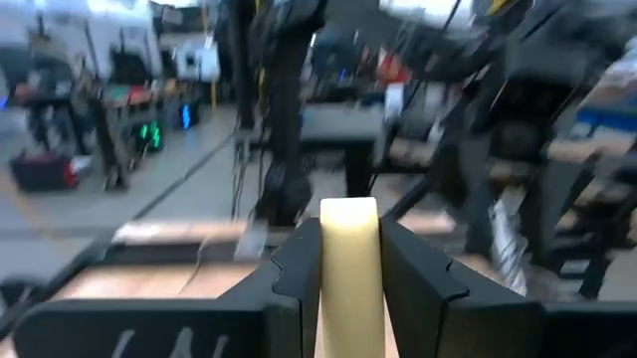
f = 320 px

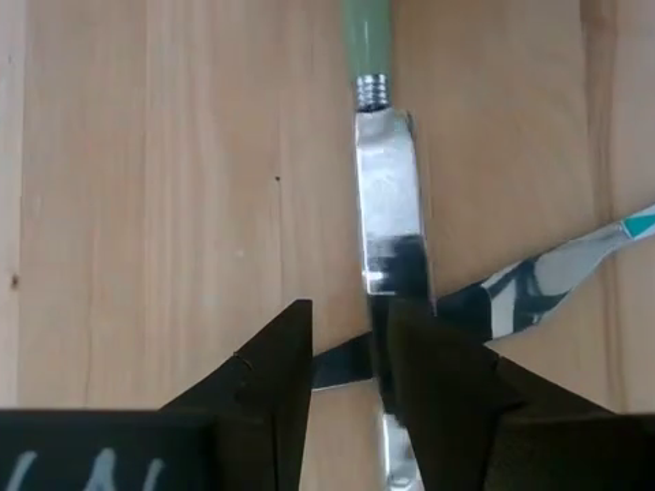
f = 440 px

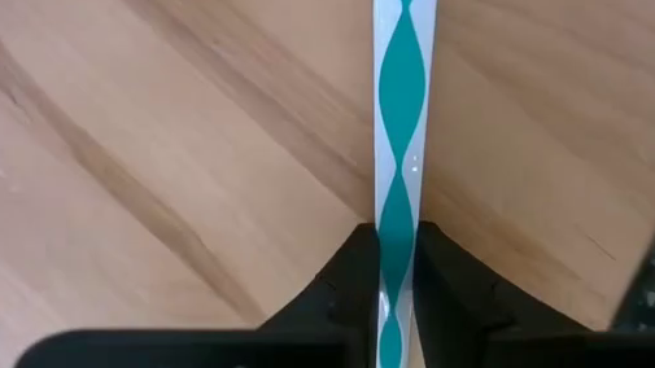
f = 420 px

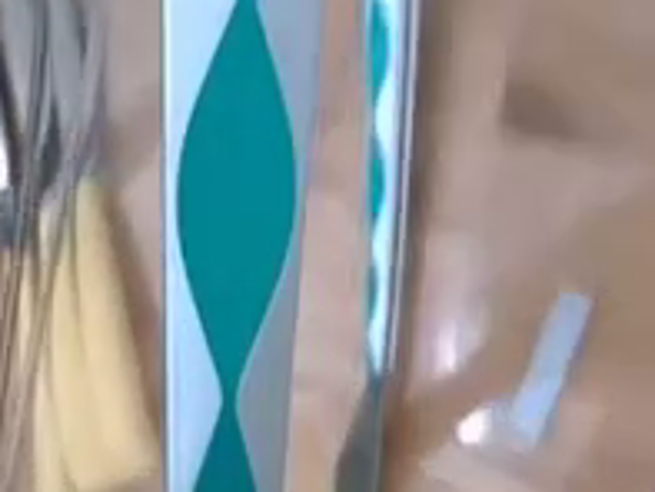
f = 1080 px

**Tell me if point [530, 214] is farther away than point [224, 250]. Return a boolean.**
true

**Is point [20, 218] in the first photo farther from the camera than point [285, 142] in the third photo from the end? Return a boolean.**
true

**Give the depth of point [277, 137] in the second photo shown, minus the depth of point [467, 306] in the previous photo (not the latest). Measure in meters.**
0.08

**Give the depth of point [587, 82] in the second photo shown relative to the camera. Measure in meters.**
0.13

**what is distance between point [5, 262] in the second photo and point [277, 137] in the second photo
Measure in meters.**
0.11

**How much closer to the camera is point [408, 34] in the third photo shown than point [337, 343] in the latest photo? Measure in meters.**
0.23

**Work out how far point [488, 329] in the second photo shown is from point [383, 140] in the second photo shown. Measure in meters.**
0.06

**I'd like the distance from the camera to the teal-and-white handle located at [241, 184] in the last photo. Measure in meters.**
0.09

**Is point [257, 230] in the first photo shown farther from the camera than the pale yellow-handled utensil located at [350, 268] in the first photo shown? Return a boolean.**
true

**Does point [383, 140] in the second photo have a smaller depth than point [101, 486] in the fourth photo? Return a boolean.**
true

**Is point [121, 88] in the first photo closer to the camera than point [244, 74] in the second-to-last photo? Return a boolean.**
false

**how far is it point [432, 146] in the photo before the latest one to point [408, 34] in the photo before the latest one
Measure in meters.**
0.02

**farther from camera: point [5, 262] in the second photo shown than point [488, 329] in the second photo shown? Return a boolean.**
true

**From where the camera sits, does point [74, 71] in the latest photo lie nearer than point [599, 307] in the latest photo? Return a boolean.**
false

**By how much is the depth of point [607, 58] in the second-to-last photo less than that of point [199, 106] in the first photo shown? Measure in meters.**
5.25

